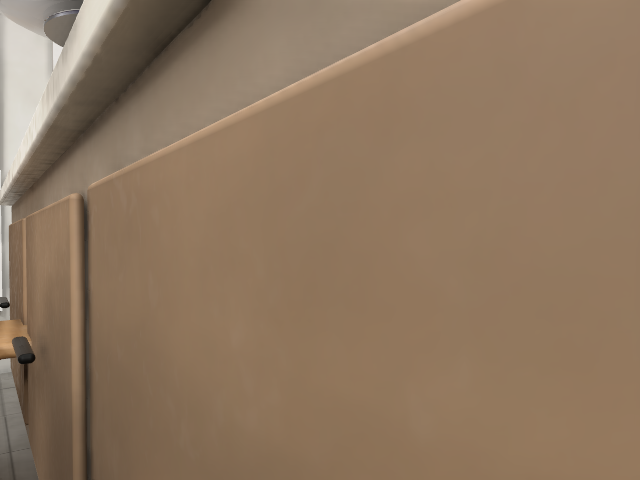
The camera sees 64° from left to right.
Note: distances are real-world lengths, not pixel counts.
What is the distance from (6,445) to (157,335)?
188.7 cm

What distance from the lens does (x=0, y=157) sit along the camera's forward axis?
2.817 metres

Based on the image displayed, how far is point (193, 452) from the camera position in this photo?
0.313 metres

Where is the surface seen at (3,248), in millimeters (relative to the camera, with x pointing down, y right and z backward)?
(47, -1744, -2824)

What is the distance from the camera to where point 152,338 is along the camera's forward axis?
0.384m

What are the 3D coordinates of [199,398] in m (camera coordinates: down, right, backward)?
(0.094, -0.071, -0.303)

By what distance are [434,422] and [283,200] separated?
0.110 meters

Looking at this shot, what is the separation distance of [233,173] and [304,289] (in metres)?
0.086

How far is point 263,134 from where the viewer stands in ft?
0.760

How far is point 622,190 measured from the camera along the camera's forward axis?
10.3 centimetres

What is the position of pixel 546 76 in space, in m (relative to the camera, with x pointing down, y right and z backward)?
(-0.037, 0.051, -0.116)

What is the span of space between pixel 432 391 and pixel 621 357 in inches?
2.19

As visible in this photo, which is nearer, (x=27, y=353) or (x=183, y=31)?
(x=183, y=31)

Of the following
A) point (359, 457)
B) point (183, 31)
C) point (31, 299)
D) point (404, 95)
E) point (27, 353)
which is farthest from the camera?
point (31, 299)

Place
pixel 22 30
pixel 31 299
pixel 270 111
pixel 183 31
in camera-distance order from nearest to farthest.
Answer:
pixel 270 111 < pixel 183 31 < pixel 31 299 < pixel 22 30

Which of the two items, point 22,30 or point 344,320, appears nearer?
point 344,320

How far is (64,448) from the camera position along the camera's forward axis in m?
0.799

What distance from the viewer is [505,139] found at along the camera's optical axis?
126mm

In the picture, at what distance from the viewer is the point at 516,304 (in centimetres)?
12.4

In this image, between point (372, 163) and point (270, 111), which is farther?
point (270, 111)

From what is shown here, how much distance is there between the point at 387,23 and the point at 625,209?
12.8 cm

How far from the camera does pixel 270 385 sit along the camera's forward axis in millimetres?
229

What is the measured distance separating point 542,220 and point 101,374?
0.537m
